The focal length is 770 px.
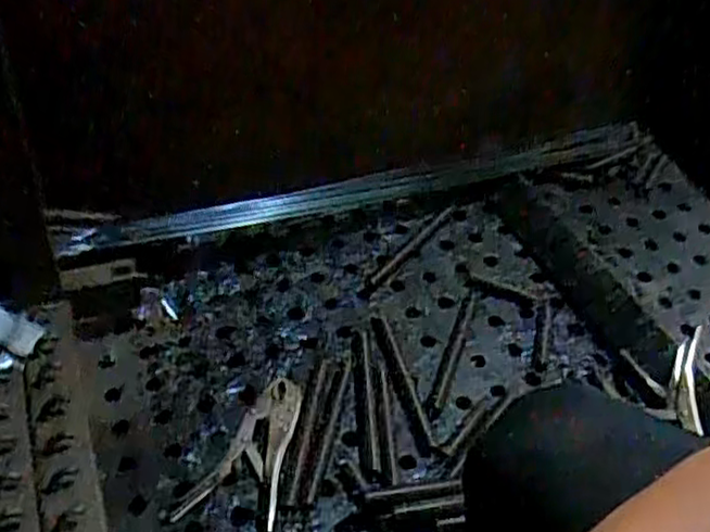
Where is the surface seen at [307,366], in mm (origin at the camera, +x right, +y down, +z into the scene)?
(-61, 130, 995)

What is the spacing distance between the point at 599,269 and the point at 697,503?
0.836 m

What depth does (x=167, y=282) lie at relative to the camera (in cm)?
105.2

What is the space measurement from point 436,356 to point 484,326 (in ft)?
0.269

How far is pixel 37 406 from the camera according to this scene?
32.24 inches

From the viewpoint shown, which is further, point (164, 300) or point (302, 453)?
point (164, 300)

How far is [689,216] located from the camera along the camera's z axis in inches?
47.84

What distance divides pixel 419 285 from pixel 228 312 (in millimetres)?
276

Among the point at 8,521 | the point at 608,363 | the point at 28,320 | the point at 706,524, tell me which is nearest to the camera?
the point at 706,524

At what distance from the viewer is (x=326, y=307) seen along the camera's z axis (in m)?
1.074

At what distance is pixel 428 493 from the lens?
841 mm

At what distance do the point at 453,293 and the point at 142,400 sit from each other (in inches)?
17.71

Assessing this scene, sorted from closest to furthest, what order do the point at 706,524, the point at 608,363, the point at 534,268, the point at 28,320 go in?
1. the point at 706,524
2. the point at 28,320
3. the point at 608,363
4. the point at 534,268

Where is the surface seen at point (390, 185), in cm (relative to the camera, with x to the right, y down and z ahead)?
(5.3, -12.1, 114.8)

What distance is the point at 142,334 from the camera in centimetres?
100.6

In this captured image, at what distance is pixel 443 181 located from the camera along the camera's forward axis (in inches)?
45.90

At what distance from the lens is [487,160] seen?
1160 mm

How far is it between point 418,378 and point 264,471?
24.8cm

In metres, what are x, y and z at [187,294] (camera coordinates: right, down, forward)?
(-0.231, 0.040, 1.056)

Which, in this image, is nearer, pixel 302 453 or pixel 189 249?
pixel 302 453

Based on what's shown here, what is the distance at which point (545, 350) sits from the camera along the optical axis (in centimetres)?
103.8

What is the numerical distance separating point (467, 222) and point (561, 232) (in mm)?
153

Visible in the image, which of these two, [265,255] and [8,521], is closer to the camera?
[8,521]
